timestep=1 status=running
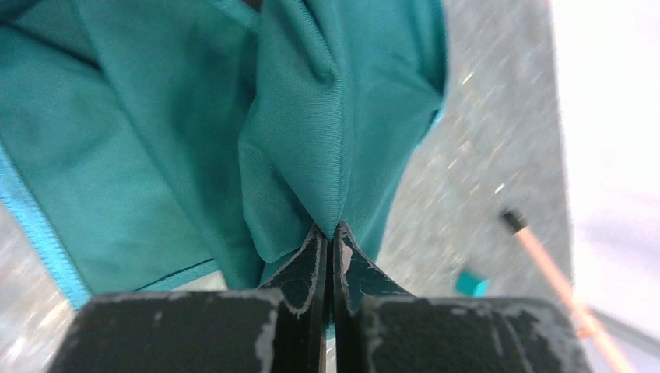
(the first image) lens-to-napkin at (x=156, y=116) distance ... 6.2 inches
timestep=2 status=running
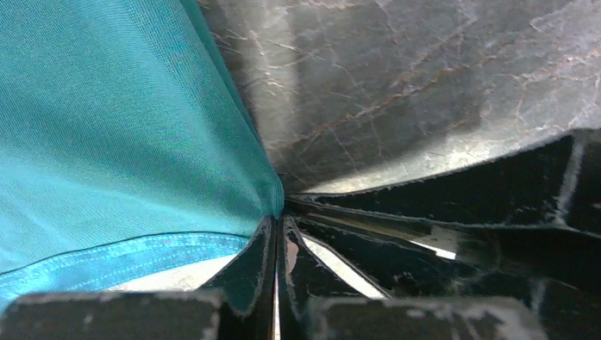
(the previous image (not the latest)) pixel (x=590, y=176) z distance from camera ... 20.2 inches
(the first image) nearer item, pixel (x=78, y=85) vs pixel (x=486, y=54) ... pixel (x=78, y=85)
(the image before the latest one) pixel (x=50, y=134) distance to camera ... 5.5 inches
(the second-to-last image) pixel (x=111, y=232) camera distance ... 6.5 inches
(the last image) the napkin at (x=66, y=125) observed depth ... 5.3 inches
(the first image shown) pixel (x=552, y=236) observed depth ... 22.1 inches
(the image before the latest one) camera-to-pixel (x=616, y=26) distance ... 13.7 inches
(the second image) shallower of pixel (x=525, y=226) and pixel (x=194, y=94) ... pixel (x=525, y=226)
